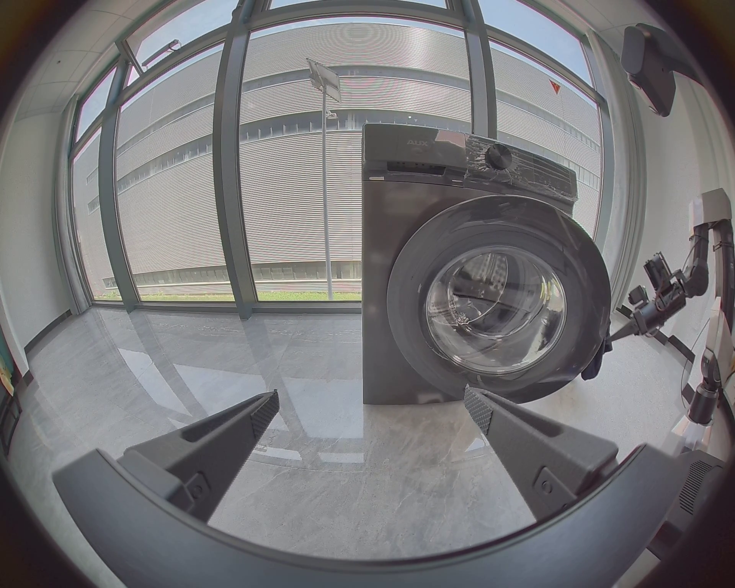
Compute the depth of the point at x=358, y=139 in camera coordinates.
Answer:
93.1 cm, roughly.
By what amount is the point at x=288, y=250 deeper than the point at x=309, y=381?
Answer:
Just about 42.5 cm.
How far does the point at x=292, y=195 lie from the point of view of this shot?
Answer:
It's roughly 106.5 cm from the lens.
